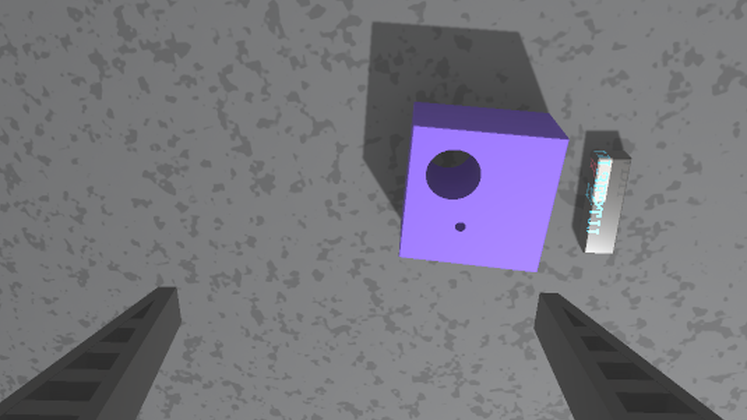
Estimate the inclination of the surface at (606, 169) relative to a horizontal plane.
1°
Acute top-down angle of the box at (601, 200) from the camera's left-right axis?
89°
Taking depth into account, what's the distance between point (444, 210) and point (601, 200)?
10 cm
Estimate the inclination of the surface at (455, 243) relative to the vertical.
90°
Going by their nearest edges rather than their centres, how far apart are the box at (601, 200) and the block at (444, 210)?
3 cm
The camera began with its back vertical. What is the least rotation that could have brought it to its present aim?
62°
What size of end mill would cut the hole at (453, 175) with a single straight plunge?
3 cm
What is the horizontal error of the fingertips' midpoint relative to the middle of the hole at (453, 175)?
4 cm
